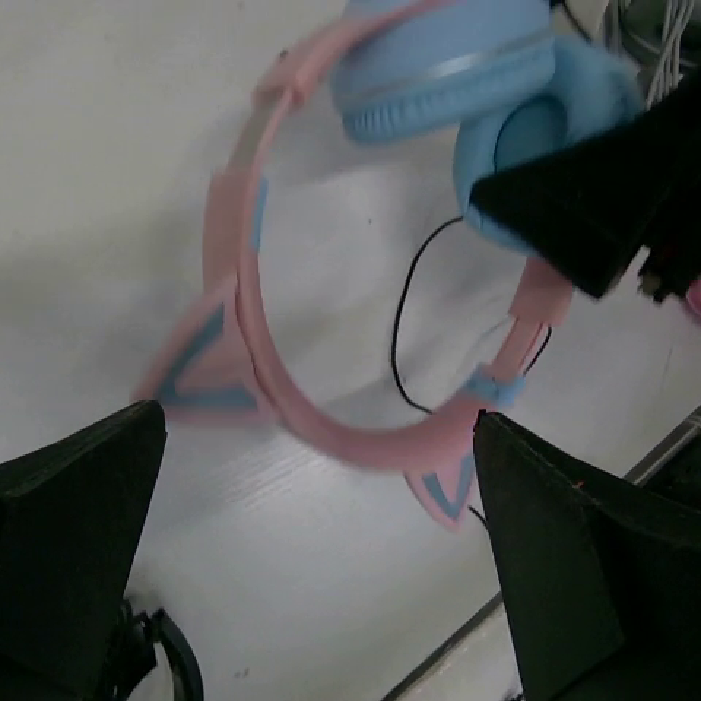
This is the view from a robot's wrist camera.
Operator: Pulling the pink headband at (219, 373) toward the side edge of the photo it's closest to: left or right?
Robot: Left.
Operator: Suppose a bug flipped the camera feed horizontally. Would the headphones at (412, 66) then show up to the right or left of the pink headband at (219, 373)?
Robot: Left.
